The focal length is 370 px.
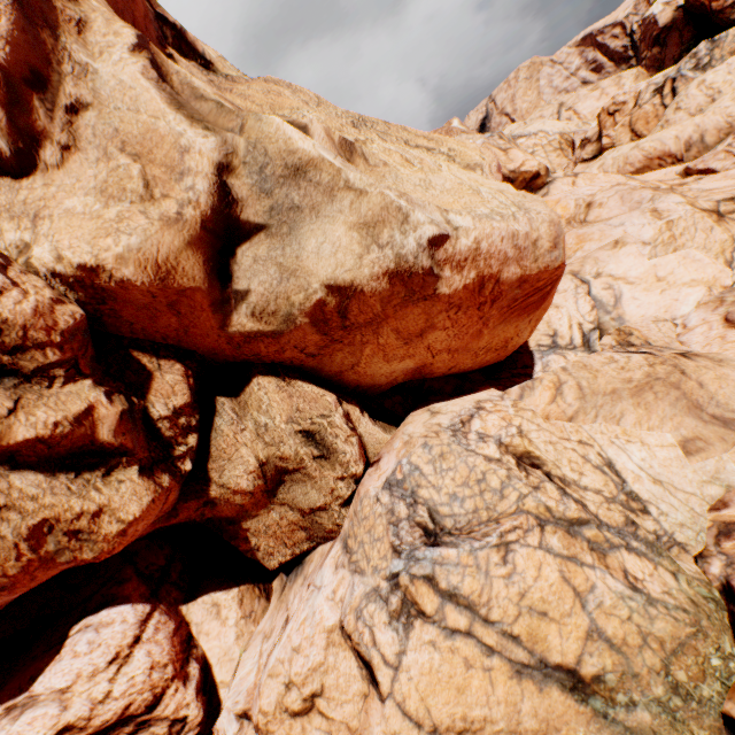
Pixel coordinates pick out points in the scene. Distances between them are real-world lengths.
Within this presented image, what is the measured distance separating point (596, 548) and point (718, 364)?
5728 millimetres

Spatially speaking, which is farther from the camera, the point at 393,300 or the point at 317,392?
the point at 317,392

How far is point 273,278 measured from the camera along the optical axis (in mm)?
6797

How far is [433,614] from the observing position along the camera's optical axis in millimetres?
6176

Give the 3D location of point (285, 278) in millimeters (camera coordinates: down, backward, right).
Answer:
(-1631, -6734, -1505)

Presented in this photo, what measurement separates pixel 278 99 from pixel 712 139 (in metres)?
18.8

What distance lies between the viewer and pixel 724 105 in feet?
56.2

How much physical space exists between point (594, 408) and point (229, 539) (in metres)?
10.0

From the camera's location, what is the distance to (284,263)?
670 centimetres

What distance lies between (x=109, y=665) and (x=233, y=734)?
3104mm

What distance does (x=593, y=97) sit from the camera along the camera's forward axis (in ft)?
194

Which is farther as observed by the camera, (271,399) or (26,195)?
(271,399)

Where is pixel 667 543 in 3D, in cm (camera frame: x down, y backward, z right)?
(349, -727, 594)

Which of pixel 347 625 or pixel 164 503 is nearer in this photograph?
pixel 347 625

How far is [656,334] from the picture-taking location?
35.1 ft

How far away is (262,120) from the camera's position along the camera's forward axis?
20.8 feet

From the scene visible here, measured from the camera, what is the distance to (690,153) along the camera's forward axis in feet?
55.2

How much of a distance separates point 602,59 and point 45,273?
4426 inches

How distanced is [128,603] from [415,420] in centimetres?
849

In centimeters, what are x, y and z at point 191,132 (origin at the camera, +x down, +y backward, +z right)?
(-395, -618, -297)

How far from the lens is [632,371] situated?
8.88 meters

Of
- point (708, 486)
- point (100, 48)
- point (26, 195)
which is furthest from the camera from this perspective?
point (708, 486)

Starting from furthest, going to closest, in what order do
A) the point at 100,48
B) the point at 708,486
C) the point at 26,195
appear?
the point at 708,486, the point at 100,48, the point at 26,195
